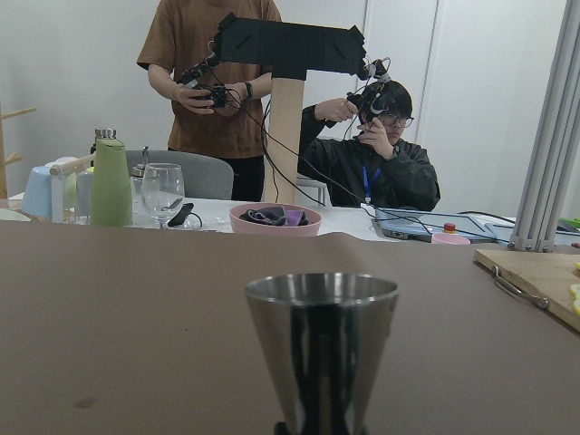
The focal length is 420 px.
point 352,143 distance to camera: 59 in
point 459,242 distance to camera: 34 in
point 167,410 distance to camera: 12 in
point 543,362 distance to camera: 16 in
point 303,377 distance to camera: 5 in
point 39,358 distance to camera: 14 in
